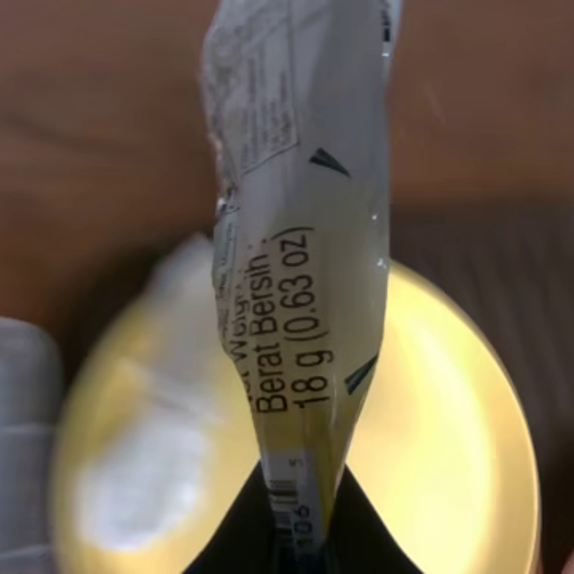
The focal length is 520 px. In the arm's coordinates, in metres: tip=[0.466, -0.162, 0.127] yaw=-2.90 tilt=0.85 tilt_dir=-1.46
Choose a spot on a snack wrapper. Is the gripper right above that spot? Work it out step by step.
Snack wrapper: pixel (279, 247)
Spot straight below the gripper: (244, 484)
Offset right in the image ~ -0.008 m (measured parallel to the ground, though from here the point appears right of the landing spot)
Offset up in the image ~ 0.027 m
Image right, in the arm's axes = (cos(yaw), sin(yaw)) = (cos(-2.90), sin(-2.90)) = (-0.971, -0.239)
Image up, in the arm's axes = (-sin(yaw), cos(yaw)) = (0.239, -0.971)
Move = offset right * image right + offset up * image up = -0.008 * (-0.971, -0.239) + 0.027 * (0.239, -0.971) = (0.014, -0.024) m
New position = tip + move = (0.466, -0.162) + (0.014, -0.024) = (0.480, -0.186) m
Length of the move = sqrt(0.014**2 + (-0.024)**2) = 0.028 m
Lined up (within 0.02 m)? 0.028 >= 0.02, so no
